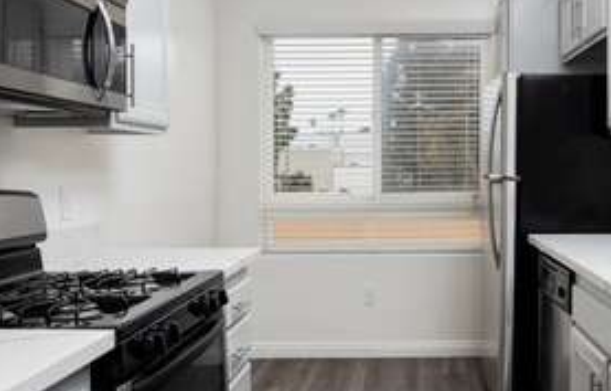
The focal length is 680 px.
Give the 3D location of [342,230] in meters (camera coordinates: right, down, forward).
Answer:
(0.26, 0.22, 4.32)

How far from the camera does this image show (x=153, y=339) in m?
1.50

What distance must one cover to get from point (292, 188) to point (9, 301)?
2.77 metres

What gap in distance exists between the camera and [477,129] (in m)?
4.23

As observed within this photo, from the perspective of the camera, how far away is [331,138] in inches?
172

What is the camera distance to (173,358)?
5.36 ft

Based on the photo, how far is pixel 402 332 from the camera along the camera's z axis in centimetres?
424

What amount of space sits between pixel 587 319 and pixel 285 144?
2615 millimetres

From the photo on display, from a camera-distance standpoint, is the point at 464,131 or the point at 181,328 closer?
the point at 181,328

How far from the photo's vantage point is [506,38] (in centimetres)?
369

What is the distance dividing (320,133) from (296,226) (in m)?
0.61

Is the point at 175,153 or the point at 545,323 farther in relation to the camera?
the point at 175,153

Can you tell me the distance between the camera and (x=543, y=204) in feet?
9.91

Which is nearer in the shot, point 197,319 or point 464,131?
point 197,319

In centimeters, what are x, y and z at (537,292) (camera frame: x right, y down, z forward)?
(107, 44, 302)

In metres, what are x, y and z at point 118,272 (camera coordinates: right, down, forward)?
(-0.52, 0.22, 2.04)

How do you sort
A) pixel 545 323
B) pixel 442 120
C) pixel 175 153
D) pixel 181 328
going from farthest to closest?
pixel 442 120 > pixel 175 153 > pixel 545 323 > pixel 181 328

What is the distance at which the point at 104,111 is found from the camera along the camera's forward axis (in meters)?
2.05

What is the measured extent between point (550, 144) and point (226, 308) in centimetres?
169

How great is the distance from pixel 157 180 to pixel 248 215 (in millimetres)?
1061

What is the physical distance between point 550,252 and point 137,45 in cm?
172

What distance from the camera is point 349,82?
432 cm

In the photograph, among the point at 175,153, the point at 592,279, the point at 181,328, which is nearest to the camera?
the point at 181,328
